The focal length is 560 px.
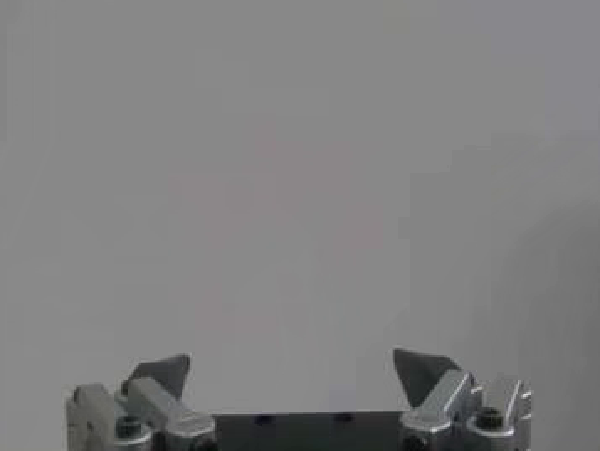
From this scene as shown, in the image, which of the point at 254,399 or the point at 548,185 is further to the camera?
the point at 548,185

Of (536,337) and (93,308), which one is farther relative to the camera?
(536,337)

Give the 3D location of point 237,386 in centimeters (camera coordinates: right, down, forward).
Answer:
(-6.0, 15.3, 52.0)

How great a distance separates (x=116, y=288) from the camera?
0.501m

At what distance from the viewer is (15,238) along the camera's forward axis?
0.487 meters

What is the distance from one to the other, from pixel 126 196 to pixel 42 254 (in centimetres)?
9.2

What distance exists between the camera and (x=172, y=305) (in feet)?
1.676

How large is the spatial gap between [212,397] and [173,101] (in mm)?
281

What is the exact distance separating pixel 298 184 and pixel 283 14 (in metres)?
0.167

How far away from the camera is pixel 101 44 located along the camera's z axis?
0.511 meters

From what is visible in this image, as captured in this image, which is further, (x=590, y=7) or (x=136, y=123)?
(x=590, y=7)

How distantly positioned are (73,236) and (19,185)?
0.215 feet

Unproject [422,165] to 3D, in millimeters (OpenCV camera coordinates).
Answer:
(125, -61, 577)

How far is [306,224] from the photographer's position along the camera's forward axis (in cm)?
54.4

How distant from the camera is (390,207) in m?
0.566

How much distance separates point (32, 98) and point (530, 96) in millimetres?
505

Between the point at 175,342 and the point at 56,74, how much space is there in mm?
269

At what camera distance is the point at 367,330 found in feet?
1.817

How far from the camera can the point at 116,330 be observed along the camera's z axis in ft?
1.637

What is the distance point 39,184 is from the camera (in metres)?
0.493

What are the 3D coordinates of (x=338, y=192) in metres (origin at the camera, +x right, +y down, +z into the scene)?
(0.037, -0.032, 0.553)
